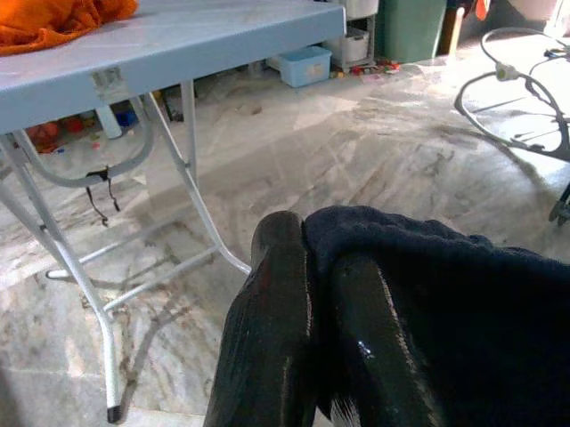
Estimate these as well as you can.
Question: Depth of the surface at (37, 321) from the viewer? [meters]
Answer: It's 1.053 meters away.

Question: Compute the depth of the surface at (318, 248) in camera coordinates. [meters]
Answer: The surface at (318, 248) sits about 0.077 meters away.

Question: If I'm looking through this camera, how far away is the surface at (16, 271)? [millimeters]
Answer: Looks like 1222 millimeters.

